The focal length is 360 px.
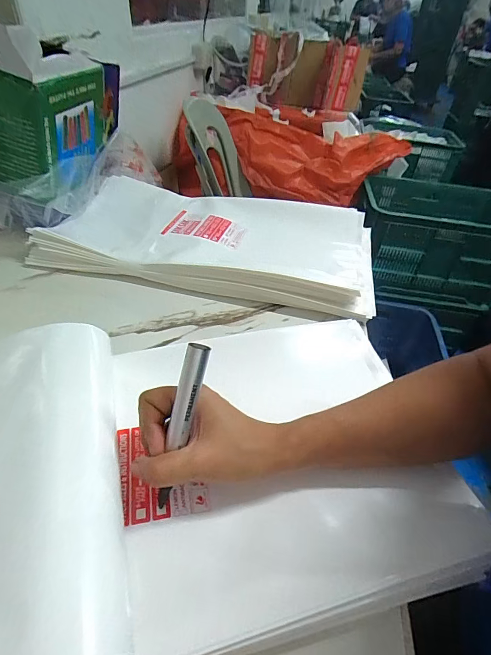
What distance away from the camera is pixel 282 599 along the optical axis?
0.780ft

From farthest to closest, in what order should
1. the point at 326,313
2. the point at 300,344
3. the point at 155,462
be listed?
1. the point at 326,313
2. the point at 300,344
3. the point at 155,462

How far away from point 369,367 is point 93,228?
1.488 feet

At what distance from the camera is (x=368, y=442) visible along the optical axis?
0.955 feet

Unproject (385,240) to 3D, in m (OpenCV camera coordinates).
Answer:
(0.450, -0.278, 1.166)

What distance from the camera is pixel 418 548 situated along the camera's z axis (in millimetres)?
266

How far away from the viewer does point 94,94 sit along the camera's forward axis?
1.867 feet

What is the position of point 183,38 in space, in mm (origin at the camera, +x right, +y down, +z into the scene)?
(-196, -908, 1143)

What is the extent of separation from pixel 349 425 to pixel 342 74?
1.589m

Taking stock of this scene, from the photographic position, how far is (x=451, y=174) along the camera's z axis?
1.923m

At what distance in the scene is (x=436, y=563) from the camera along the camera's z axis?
0.259 m

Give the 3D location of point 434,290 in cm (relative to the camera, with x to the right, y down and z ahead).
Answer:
(66.8, -13.1, 128.5)

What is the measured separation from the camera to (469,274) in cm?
123.1

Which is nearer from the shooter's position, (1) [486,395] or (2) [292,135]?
(1) [486,395]

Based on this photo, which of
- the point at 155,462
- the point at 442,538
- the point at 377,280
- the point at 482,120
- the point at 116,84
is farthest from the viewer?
the point at 482,120

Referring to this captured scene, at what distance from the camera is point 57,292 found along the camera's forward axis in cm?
49.2

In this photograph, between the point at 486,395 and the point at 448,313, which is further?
the point at 448,313

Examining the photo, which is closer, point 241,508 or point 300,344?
point 241,508

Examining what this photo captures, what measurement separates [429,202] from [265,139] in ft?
2.162

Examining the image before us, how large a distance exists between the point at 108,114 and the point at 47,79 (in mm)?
190

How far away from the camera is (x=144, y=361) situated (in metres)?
0.362

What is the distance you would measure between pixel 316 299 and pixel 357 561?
309mm

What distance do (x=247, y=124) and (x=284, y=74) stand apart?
10.97 inches
